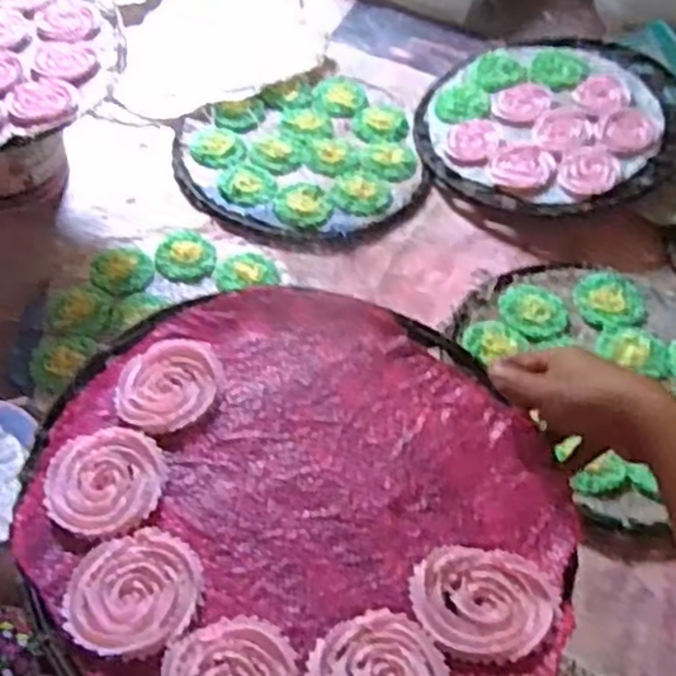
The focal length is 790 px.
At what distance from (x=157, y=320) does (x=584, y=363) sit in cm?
32.1

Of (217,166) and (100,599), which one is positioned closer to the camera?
(100,599)

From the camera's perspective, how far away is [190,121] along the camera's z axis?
1.178 m

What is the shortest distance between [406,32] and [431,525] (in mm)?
1106

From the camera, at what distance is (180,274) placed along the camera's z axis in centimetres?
101.0

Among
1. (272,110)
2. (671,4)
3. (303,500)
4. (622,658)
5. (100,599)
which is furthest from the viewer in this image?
(671,4)

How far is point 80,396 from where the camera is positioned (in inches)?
22.26

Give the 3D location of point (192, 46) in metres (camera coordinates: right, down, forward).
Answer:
(-0.253, -0.495, 1.365)

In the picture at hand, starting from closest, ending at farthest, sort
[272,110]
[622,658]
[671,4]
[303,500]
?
[303,500], [622,658], [272,110], [671,4]

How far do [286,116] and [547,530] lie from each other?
856mm

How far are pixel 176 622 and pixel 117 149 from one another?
0.865 metres

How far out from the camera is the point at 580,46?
132.0 centimetres

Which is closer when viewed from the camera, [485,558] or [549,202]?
[485,558]

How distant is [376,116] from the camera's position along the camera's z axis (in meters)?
1.248

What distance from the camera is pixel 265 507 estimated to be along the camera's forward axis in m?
0.528

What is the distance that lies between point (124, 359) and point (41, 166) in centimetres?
57.7

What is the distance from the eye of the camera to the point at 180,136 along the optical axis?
117.1cm

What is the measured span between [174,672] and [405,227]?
0.778 metres

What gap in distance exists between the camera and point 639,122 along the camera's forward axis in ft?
3.798

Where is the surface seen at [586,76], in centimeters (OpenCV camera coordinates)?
(36.0, -38.0, 123.6)

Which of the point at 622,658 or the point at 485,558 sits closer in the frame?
the point at 485,558

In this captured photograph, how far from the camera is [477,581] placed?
0.501 metres

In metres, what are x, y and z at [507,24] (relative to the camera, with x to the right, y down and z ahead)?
(0.301, -0.563, 1.514)
